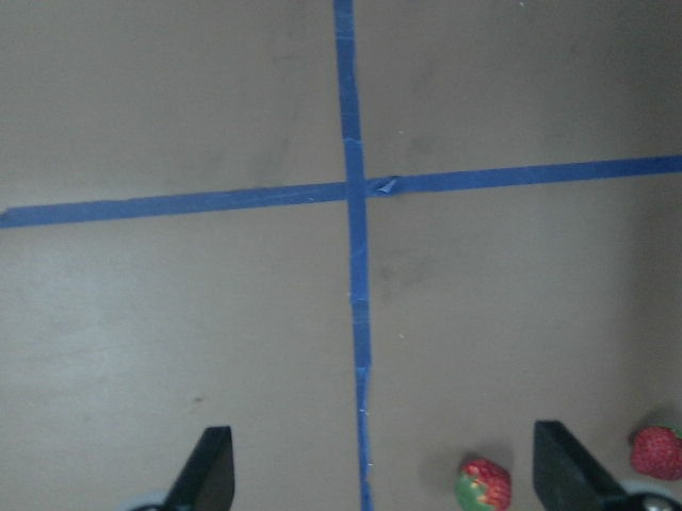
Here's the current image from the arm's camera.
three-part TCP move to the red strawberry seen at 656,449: right 7in, down 3in, forward 5in
